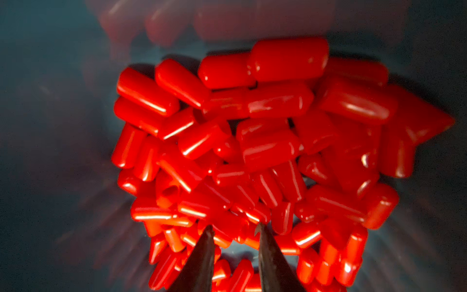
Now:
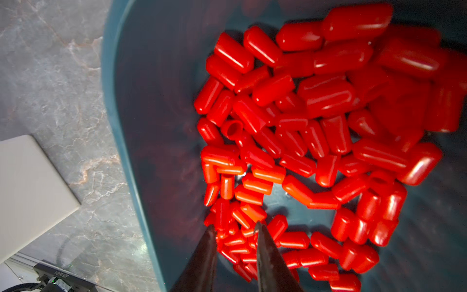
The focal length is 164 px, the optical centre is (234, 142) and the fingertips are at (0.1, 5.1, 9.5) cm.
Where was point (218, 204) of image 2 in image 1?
[168, 260]
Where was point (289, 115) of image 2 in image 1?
[228, 168]
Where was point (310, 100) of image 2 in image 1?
[251, 150]
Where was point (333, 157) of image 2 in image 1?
[287, 204]
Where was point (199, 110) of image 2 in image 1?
[120, 165]
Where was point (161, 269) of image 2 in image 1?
out of view
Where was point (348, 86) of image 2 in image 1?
[291, 137]
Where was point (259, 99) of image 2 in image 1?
[190, 153]
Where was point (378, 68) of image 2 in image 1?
[322, 114]
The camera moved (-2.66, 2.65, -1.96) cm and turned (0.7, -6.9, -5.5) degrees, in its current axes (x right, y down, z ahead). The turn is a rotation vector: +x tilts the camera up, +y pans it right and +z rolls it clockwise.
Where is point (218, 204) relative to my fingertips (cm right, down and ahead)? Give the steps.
Same point in image 1: (168, 260)
Lens distortion: small
Without the rotation = (168, 260) rotated by (-0.7, 6.9, 5.5) degrees = (179, 252)
Parallax in y = 252 − 204 = 48 px
Pixels from centre = 252 − 142 = 110 px
Depth = (focal length × move down − pixels from centre × move ahead) / parallax = (164 × 2.65 − 110 × (-1.96)) / 48 = (434.6 − (-215.6)) / 48 = 650.2 / 48 = 13.5 cm
Right of the camera ≈ -1.3 cm
Down from the camera ≈ 4.8 cm
Offset = (right, down, depth) − fingertips = (-1.3, 4.8, 13.5) − (0.1, 5.1, 9.5) = (-1.4, -0.3, 4.0) cm
If I closed now, would that point be between the fingertips? no
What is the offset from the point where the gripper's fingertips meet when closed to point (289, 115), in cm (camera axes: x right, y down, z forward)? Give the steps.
Same point in image 1: (228, 168)
Lens distortion: small
Without the rotation = (228, 168) rotated by (-0.7, 6.9, 5.5) degrees = (245, 170)
Parallax in y = 170 − 115 = 55 px
Pixels from centre = 170 − 142 = 28 px
Depth = (focal length × move down − pixels from centre × move ahead) / parallax = (164 × 2.65 − 28 × (-1.96)) / 55 = (434.6 − (-54.88)) / 55 = 489.48 / 55 = 8.9 cm
Right of the camera ≈ 3.0 cm
Down from the camera ≈ -1.3 cm
Offset = (right, down, depth) − fingertips = (3.0, -1.3, 8.9) − (0.1, 5.1, 9.5) = (2.9, -6.4, -0.6) cm
If I closed now, would that point be between the fingertips? no
